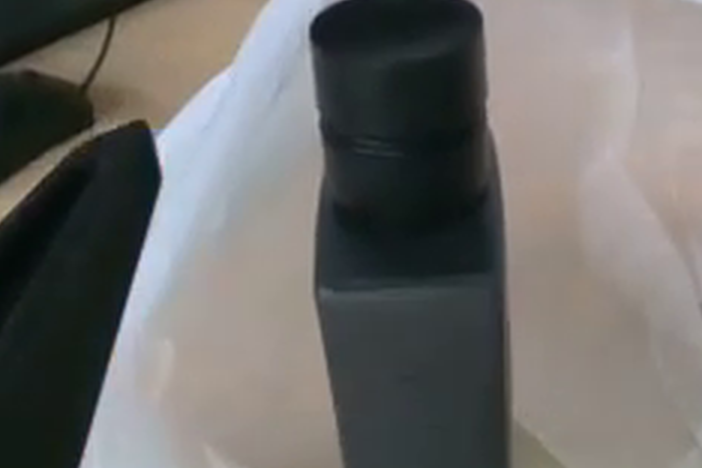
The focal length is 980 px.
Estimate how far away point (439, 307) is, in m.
0.166
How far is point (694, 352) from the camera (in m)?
0.286
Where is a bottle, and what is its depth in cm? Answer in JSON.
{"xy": [412, 370], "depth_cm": 17.4}
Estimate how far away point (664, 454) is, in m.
0.257
